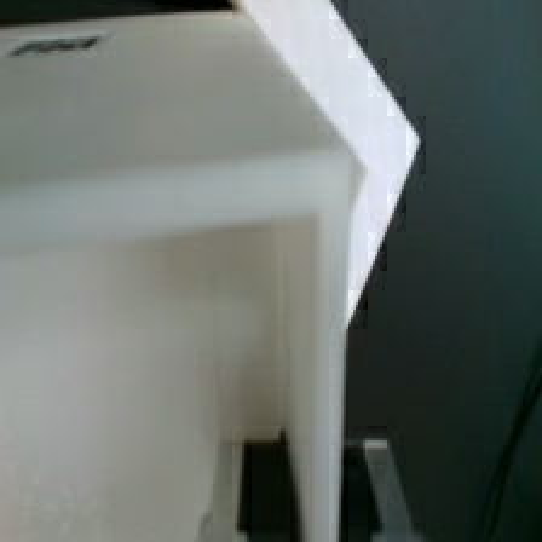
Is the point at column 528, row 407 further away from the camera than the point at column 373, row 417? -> Yes
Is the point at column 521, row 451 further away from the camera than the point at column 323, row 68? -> Yes
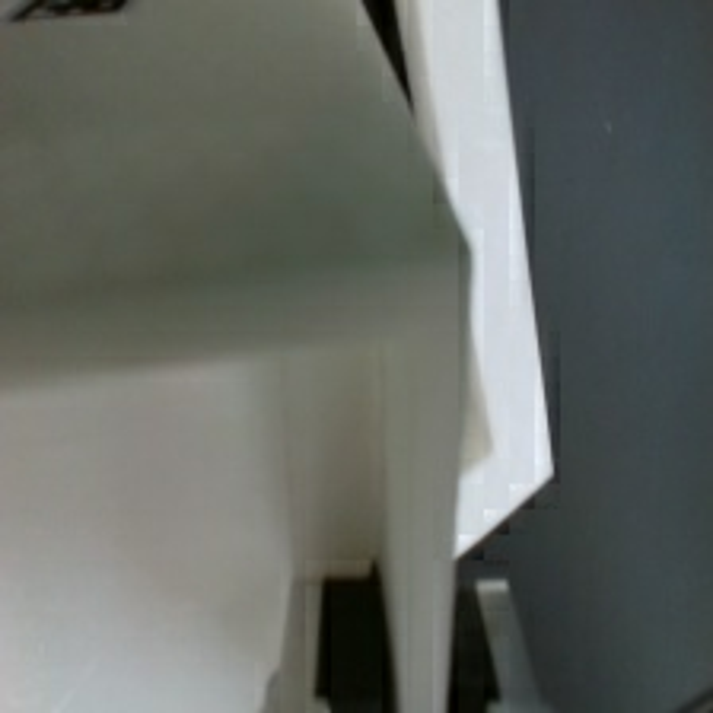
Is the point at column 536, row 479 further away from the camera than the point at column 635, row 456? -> No
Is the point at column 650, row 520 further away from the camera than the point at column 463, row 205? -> Yes
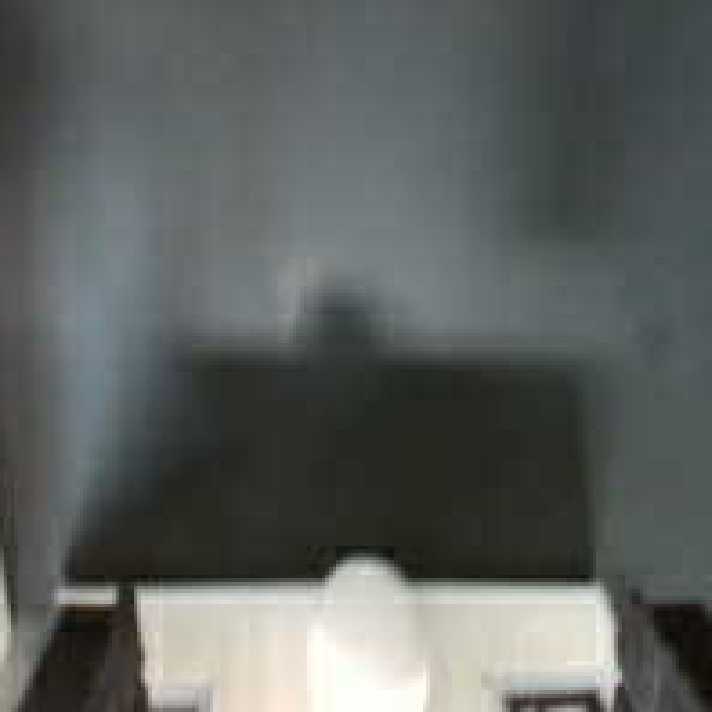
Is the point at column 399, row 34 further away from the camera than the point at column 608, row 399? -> No
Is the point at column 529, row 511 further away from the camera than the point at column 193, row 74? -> Yes
